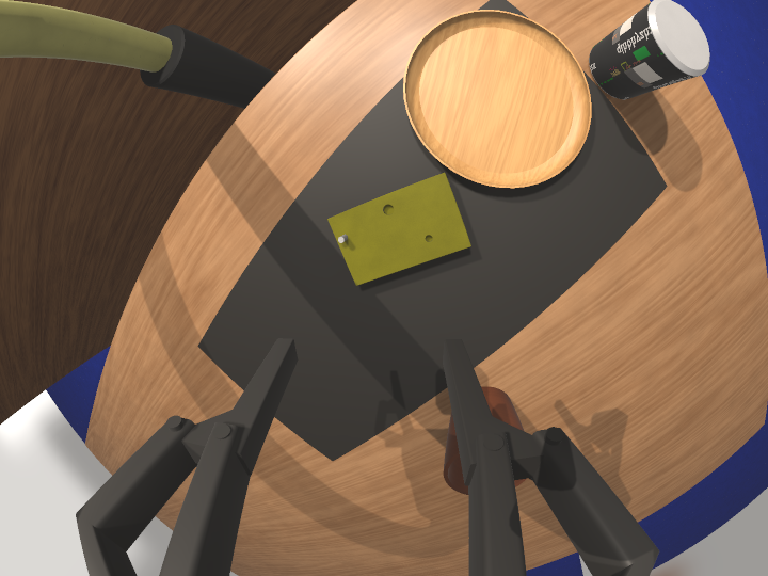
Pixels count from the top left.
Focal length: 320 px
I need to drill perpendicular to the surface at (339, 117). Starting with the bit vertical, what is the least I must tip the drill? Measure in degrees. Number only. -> 0
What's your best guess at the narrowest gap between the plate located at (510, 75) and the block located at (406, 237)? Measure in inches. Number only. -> 0.2
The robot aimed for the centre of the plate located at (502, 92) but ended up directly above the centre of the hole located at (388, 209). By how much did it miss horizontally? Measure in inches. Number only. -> 6.1
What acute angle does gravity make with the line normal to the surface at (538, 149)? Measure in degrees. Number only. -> 0
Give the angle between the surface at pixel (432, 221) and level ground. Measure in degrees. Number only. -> 0
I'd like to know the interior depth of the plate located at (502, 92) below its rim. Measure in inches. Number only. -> 0.6
